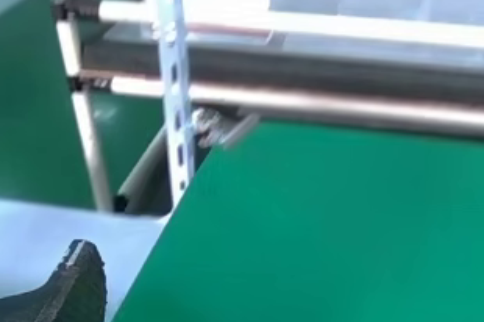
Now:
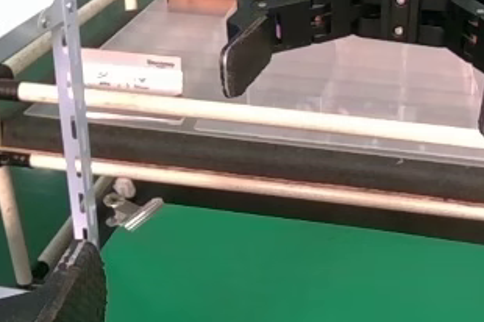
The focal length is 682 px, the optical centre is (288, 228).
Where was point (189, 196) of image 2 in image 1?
[283, 115]
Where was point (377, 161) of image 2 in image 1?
[482, 77]
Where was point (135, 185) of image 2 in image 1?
[219, 110]
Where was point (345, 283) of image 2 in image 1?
[466, 200]
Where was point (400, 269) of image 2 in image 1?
out of view
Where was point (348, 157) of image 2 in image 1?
[451, 73]
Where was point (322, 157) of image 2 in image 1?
[422, 73]
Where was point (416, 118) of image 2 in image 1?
out of view
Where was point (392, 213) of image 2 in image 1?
out of view
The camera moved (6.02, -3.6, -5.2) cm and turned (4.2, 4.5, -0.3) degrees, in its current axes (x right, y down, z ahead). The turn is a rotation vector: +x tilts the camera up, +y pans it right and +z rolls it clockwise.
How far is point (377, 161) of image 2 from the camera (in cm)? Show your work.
In image 1: (482, 77)
Lens distortion: small
With the camera's turn undone = (482, 77) rotated by (-4.2, -4.5, 0.3) degrees = (424, 132)
Parallax in x = 424 - 377 = 47 px
Pixels from centre = 424 - 288 = 136 px
Depth = (focal length * move right - pixels from centre * move ahead) / parallax = (682 * 6.02 - 136 * (-5.2)) / 47 = (4105.64 - (-707.2)) / 47 = 4812.84 / 47 = 102.4 cm
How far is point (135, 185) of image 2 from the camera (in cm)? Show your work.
In image 1: (219, 110)
Lens distortion: small
With the camera's turn undone = (219, 110) rotated by (-4.2, -4.5, 0.3) degrees = (166, 159)
Parallax in x = 166 - 135 = 31 px
Pixels from centre = 166 - 288 = -122 px
Depth = (focal length * move right - pixels from centre * move ahead) / parallax = (682 * 6.02 - (-122) * (-5.2)) / 31 = (4105.64 - 634.4) / 31 = 3471.24 / 31 = 112.0 cm
